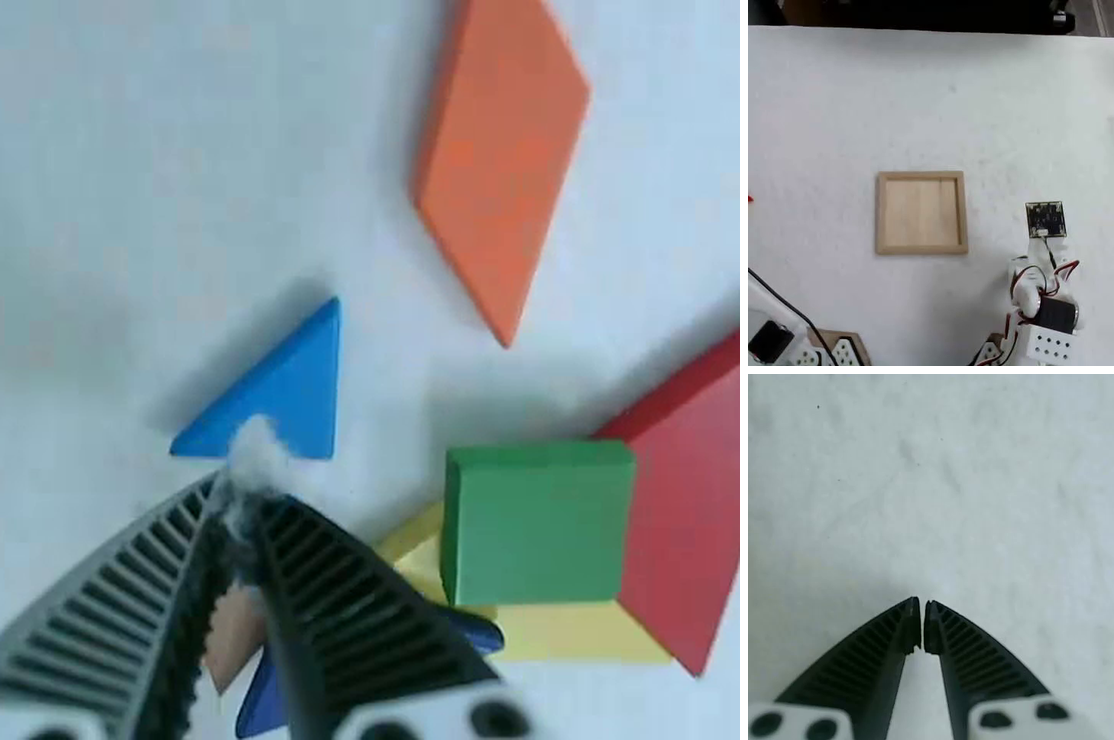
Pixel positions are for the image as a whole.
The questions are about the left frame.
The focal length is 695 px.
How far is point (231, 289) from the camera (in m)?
0.136
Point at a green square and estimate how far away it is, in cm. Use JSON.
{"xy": [537, 523], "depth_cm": 13.7}
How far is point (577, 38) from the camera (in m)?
0.119
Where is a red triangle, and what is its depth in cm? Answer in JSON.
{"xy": [696, 494], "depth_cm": 14.5}
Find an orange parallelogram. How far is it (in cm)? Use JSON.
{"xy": [503, 154], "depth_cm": 12.4}
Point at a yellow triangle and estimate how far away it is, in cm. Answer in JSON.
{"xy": [554, 629], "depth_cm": 15.8}
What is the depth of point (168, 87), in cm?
12.3
